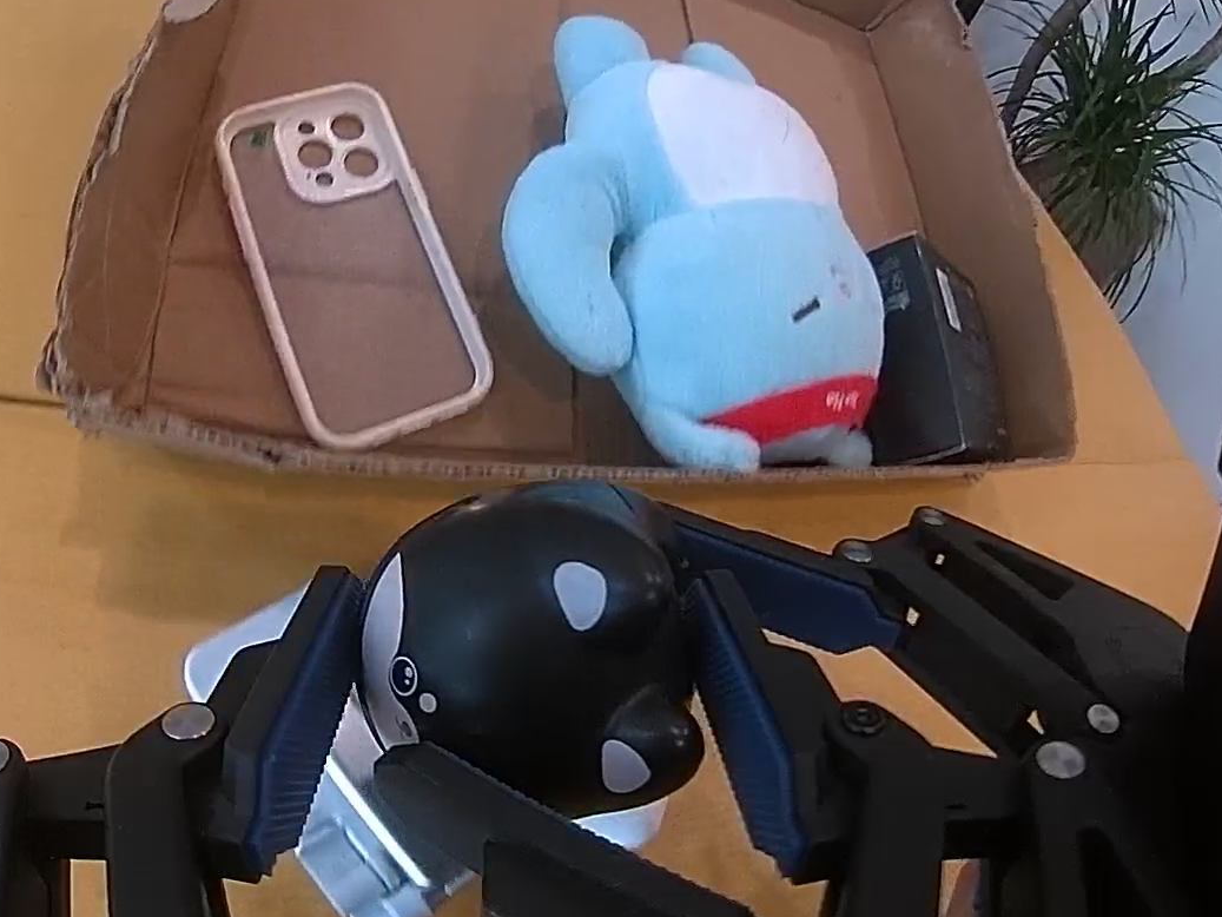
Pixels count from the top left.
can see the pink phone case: YES.
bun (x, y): No bun in this image.
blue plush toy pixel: (705,259)
